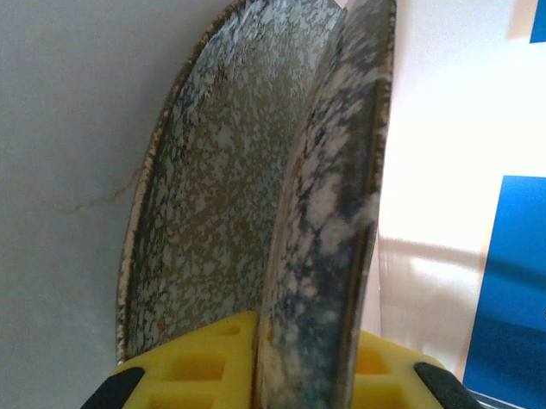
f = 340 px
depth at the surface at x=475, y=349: 496 millimeters
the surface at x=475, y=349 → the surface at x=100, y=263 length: 563 millimeters
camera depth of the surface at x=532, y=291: 397 millimeters
